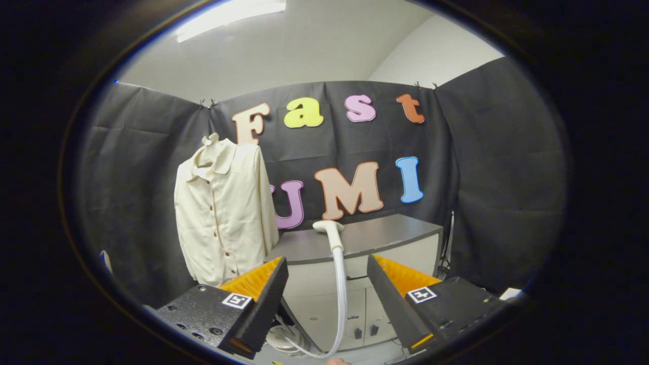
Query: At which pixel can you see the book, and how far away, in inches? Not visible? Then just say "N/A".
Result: N/A
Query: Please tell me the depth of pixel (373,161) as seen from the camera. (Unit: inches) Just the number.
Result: 34.0
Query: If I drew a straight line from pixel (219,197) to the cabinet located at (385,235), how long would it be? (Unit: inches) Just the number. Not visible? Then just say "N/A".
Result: 21.2
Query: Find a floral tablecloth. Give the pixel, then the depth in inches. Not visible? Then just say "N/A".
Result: N/A
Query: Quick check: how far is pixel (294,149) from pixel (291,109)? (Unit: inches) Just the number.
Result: 12.3
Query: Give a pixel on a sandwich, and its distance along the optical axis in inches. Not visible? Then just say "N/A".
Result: N/A
